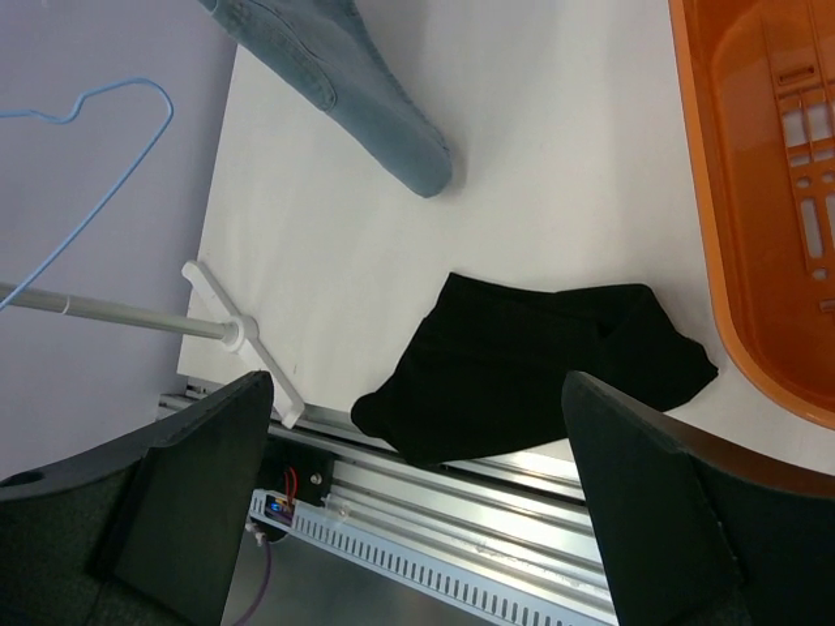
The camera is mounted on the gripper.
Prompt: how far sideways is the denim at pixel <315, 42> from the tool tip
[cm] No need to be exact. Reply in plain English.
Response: The side-to-side move that centers the gripper on the denim at pixel <315, 42> is 10cm to the left.

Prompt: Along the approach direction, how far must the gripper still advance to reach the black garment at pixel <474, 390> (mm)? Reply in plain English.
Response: Along where the gripper points, the separation between its tips and the black garment at pixel <474, 390> is 205mm.

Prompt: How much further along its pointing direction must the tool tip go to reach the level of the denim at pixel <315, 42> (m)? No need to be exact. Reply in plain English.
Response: The remaining forward travel before the fingers are even with the denim at pixel <315, 42> is 0.41m.

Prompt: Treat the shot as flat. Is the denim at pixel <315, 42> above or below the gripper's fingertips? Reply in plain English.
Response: In the shot, the denim at pixel <315, 42> is above the gripper's fingertips.

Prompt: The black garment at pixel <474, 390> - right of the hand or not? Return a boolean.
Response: true

